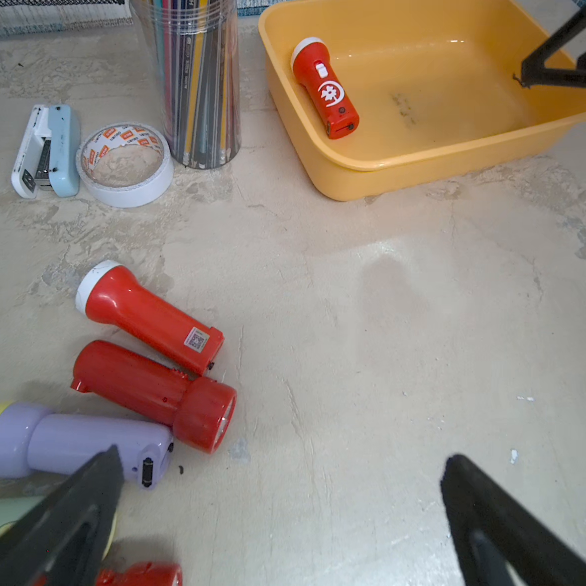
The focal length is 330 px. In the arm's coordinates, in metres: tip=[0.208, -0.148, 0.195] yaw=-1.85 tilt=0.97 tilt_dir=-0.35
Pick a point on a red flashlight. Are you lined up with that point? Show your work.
Red flashlight: pixel (112, 300)
Going straight down, the gripper lands at: (264, 476)
Gap right in the image ≈ -0.123 m
Gap up in the image ≈ 0.114 m
Image right, in the arm's axes = (cos(yaw), sin(yaw)) = (cos(-1.85), sin(-1.85)) = (-0.276, -0.961)
Image up, in the arm's axes = (-sin(yaw), cos(yaw)) = (0.961, -0.276)
Move = gap right × image right + gap up × image up = -0.123 × (-0.276, -0.961) + 0.114 × (0.961, -0.276) = (0.144, 0.087) m
New position = tip + move = (0.208, -0.148) + (0.144, 0.087) = (0.352, -0.061) m
Length of the move = √(0.144² + 0.087²) = 0.168 m
Lined up (within 0.02 m)? 0.168 ≥ 0.02, so no
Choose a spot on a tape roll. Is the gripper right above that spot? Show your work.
Tape roll: pixel (122, 134)
Going straight down, the gripper lands at: (264, 476)
Gap right in the image ≈ -0.164 m
Gap up in the image ≈ 0.311 m
Image right, in the arm's axes = (cos(yaw), sin(yaw)) = (cos(-1.85), sin(-1.85)) = (-0.276, -0.961)
Image up, in the arm's axes = (-sin(yaw), cos(yaw)) = (0.961, -0.276)
Move = gap right × image right + gap up × image up = -0.164 × (-0.276, -0.961) + 0.311 × (0.961, -0.276) = (0.344, 0.072) m
New position = tip + move = (0.208, -0.148) + (0.344, 0.072) = (0.552, -0.076) m
Length of the move = √(0.344² + 0.072²) = 0.351 m
Lined up (within 0.02 m)? 0.351 ≥ 0.02, so no
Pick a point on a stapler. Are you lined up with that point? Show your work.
Stapler: pixel (46, 170)
Going straight down, the gripper lands at: (264, 476)
Gap right in the image ≈ -0.221 m
Gap up in the image ≈ 0.250 m
Image right, in the arm's axes = (cos(yaw), sin(yaw)) = (cos(-1.85), sin(-1.85)) = (-0.276, -0.961)
Image up, in the arm's axes = (-sin(yaw), cos(yaw)) = (0.961, -0.276)
Move = gap right × image right + gap up × image up = -0.221 × (-0.276, -0.961) + 0.250 × (0.961, -0.276) = (0.301, 0.143) m
New position = tip + move = (0.208, -0.148) + (0.301, 0.143) = (0.509, -0.005) m
Length of the move = √(0.301² + 0.143²) = 0.333 m
Lined up (within 0.02 m)? 0.333 ≥ 0.02, so no
